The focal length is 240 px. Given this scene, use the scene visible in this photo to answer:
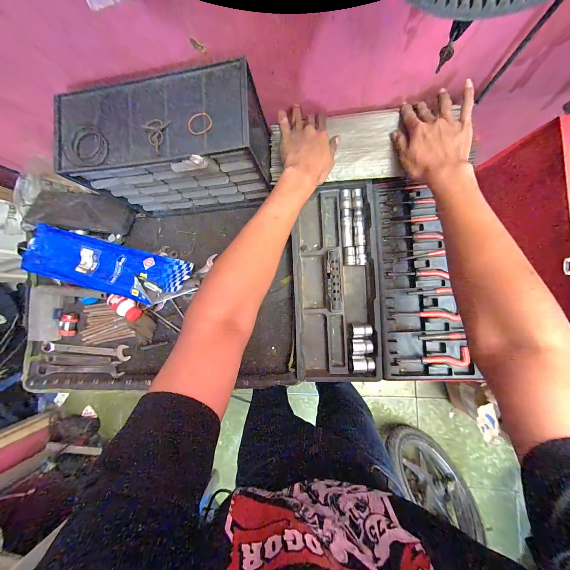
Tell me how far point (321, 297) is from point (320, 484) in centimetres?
30.7

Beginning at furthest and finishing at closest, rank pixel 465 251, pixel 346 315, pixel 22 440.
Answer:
1. pixel 22 440
2. pixel 346 315
3. pixel 465 251

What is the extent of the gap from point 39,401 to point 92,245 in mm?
1452

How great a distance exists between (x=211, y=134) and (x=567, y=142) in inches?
17.46

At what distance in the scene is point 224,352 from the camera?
0.245m

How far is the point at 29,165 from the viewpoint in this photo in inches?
21.60

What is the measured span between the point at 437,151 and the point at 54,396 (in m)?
2.057

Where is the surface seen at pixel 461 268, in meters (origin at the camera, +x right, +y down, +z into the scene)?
(0.209, -0.020, 0.290)

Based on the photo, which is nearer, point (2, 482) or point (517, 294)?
point (517, 294)

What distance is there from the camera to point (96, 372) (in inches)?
21.87

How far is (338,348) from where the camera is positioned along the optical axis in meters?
0.490

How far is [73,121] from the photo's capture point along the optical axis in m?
0.356

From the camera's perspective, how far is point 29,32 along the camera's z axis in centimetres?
31.2

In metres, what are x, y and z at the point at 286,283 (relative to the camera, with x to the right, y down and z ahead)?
(0.003, -0.003, 0.522)

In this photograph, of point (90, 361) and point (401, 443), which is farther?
point (401, 443)

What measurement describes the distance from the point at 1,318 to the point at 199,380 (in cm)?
175.9

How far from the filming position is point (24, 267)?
1.679 feet

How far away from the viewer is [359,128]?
44.1cm

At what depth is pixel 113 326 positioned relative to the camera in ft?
1.819

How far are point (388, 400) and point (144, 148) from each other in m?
1.318

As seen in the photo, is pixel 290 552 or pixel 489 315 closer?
pixel 290 552

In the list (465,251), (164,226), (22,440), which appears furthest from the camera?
(22,440)

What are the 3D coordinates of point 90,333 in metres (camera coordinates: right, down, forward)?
(-0.451, 0.113, 0.568)
